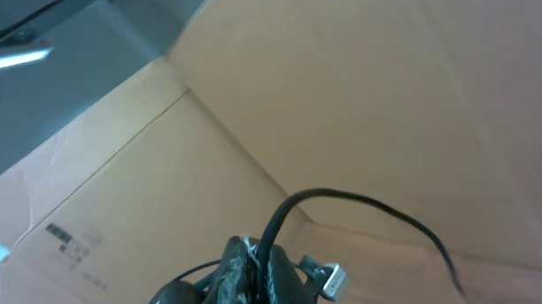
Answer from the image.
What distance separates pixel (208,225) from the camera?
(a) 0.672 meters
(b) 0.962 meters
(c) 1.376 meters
(b)
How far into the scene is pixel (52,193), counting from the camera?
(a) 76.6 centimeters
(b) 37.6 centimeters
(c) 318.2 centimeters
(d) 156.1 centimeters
(a)
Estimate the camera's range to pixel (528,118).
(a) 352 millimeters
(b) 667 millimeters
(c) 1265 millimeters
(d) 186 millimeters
(a)
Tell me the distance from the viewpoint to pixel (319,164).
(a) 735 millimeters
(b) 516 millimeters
(a)
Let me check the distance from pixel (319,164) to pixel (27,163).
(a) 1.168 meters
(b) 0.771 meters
(b)
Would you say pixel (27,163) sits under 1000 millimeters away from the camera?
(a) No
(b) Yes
(b)
